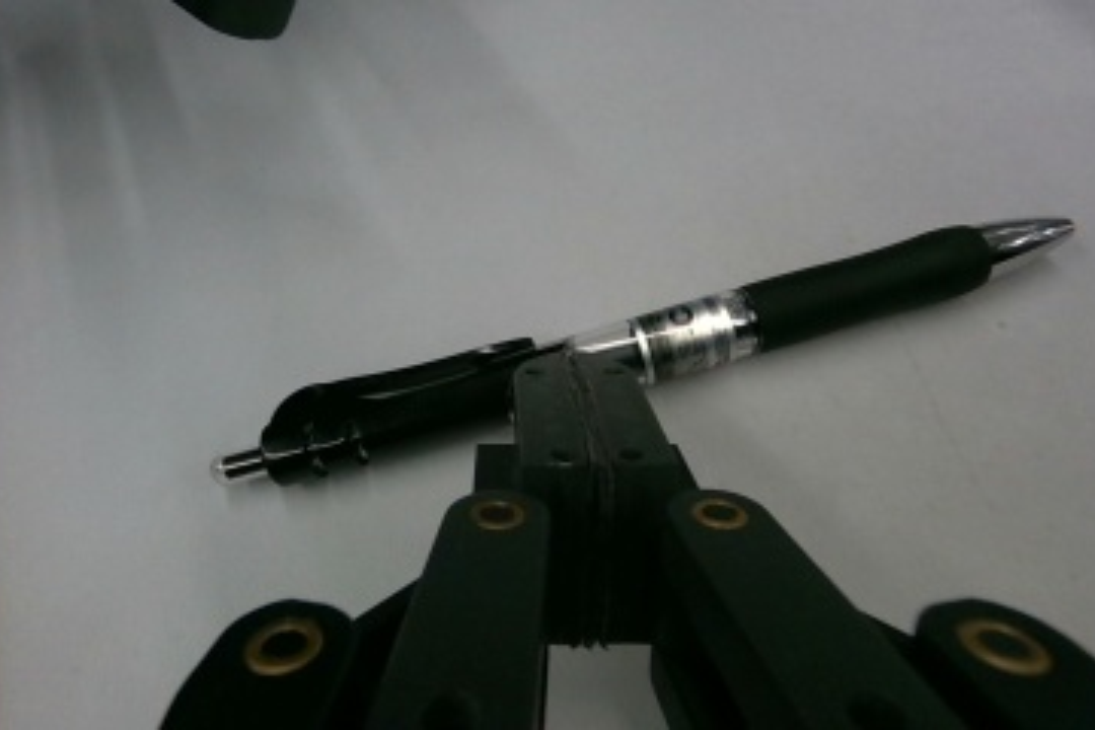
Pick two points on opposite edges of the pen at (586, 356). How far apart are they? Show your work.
Physical span: about 14.4 cm
Opposite edges: (260, 445), (1073, 224)
Apparent span = sqrt((1073 - 260)^2 + (445 - 224)^2) = 843 px
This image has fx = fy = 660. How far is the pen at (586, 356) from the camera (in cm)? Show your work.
Depth = focal length * physical span / apparent span = 660 * 14.4 / 843 = 11.3 cm
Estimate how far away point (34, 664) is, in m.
0.11
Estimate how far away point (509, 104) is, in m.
0.15
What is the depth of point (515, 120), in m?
0.15
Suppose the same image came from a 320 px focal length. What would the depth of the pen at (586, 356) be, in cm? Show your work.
Depth = focal length * physical span / apparent span = 320 * 14.4 / 843 = 5.5 cm
